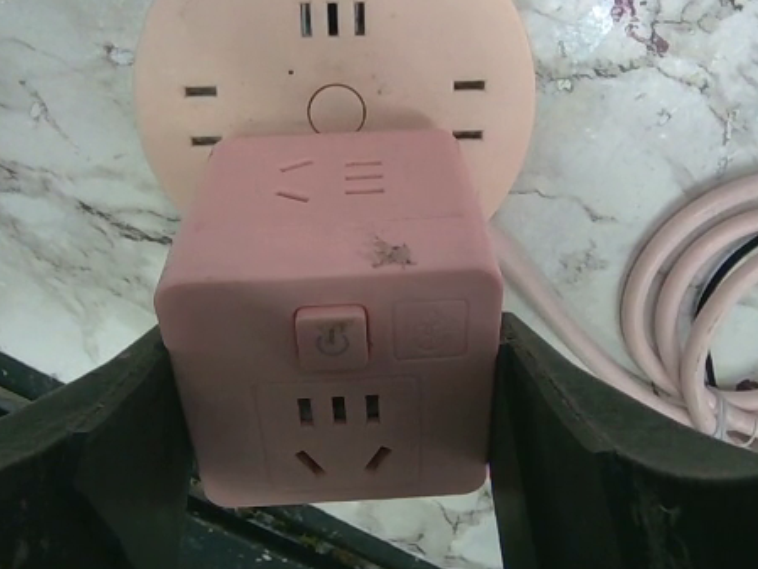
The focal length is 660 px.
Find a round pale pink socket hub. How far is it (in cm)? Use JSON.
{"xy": [326, 12], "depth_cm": 15.3}
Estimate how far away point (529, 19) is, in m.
0.185
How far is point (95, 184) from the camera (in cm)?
20.2
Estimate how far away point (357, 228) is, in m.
0.121
